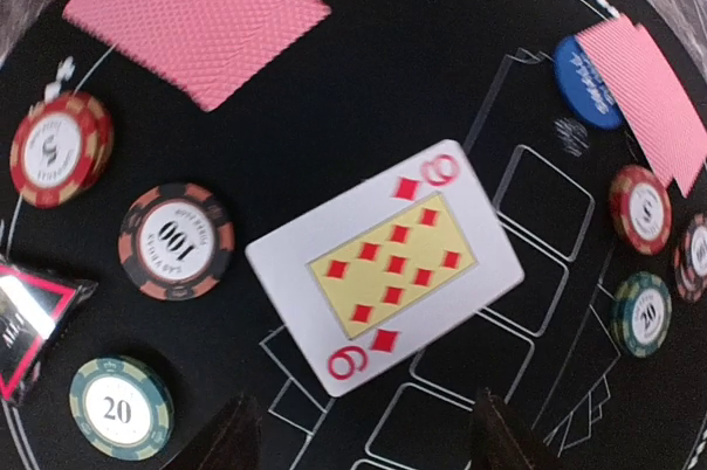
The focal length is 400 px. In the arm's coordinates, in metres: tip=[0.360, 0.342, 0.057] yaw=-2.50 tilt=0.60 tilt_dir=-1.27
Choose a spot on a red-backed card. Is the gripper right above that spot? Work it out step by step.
Red-backed card: at (193, 6)
Spot straight below the gripper: (338, 374)
Gap right in the image: about -0.061 m
Gap up in the image: about 0.142 m
Image right, in the arm's axes = (cos(yaw), sin(yaw)) = (cos(-2.50), sin(-2.50)) = (-0.801, -0.598)
Image up, in the arm's axes = (-sin(yaw), cos(yaw)) = (0.598, -0.801)
Move = gap right * image right + gap up * image up = -0.061 * (-0.801, -0.598) + 0.142 * (0.598, -0.801) = (0.134, -0.077) m
New position = tip + move = (0.360, 0.342) + (0.134, -0.077) = (0.494, 0.265) m
Distance to move = sqrt(0.134^2 + (-0.077)^2) = 0.155 m
Lined up (within 0.02 m)? 0.155 >= 0.02, so no
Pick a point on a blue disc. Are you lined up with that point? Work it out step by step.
Blue disc: at (589, 97)
Spot straight below the gripper: (338, 374)
Gap right in the image: about 0.117 m
Gap up in the image: about 0.115 m
Image right, in the arm's axes = (cos(yaw), sin(yaw)) = (cos(-2.50), sin(-2.50)) = (-0.801, -0.598)
Image up, in the arm's axes = (-sin(yaw), cos(yaw)) = (0.598, -0.801)
Move = gap right * image right + gap up * image up = 0.117 * (-0.801, -0.598) + 0.115 * (0.598, -0.801) = (-0.025, -0.162) m
New position = tip + move = (0.360, 0.342) + (-0.025, -0.162) = (0.335, 0.180) m
Distance to move = sqrt((-0.025)^2 + (-0.162)^2) = 0.164 m
Lined up (within 0.02 m)? 0.164 >= 0.02, so no
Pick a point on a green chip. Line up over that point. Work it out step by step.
Green chip: at (121, 401)
Spot straight below the gripper: (338, 374)
Gap right in the image: about -0.077 m
Gap up in the image: about -0.010 m
Image right, in the arm's axes = (cos(yaw), sin(yaw)) = (cos(-2.50), sin(-2.50)) = (-0.801, -0.598)
Image up, in the arm's axes = (-sin(yaw), cos(yaw)) = (0.598, -0.801)
Move = gap right * image right + gap up * image up = -0.077 * (-0.801, -0.598) + (-0.010) * (0.598, -0.801) = (0.056, 0.054) m
New position = tip + move = (0.360, 0.342) + (0.056, 0.054) = (0.416, 0.396) m
Distance to move = sqrt(0.056^2 + 0.054^2) = 0.078 m
Lined up before the move (within 0.02 m)? 0.078 >= 0.02, so no
